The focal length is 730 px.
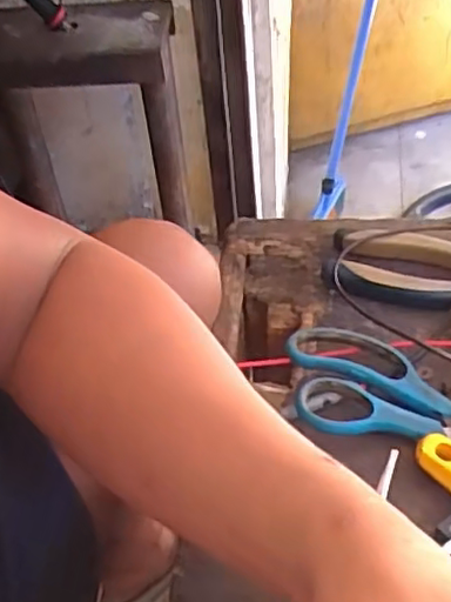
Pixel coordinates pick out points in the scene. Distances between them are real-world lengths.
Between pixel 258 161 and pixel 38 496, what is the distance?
32.39 inches

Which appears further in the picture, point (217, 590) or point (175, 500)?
point (217, 590)

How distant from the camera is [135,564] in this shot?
79.5cm

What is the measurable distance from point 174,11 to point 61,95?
0.251m

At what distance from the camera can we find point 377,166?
1830mm

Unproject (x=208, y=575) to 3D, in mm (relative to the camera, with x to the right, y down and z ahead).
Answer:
(-10, 153, 395)

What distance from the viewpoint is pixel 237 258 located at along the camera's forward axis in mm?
589

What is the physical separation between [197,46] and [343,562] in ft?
3.423

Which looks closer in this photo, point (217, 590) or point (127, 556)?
point (217, 590)

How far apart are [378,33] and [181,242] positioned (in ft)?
4.322

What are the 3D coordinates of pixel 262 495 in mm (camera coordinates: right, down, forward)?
(14, 72, 266)

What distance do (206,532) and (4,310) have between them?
139mm

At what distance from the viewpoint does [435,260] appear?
0.534 metres

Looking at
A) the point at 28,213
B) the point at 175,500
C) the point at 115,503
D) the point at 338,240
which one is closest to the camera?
the point at 175,500

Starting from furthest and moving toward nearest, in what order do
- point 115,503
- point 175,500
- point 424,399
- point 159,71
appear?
point 159,71
point 115,503
point 424,399
point 175,500

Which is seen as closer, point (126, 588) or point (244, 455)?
point (244, 455)

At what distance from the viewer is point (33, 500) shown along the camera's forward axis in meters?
0.506

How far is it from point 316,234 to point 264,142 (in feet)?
2.118

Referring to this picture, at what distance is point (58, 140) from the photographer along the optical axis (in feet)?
4.227

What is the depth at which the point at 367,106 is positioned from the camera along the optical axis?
5.977ft

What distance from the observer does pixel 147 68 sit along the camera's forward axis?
0.977m

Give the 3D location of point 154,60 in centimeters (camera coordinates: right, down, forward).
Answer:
(-9.2, -30.7, 97.1)

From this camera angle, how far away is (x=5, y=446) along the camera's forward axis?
50.8cm
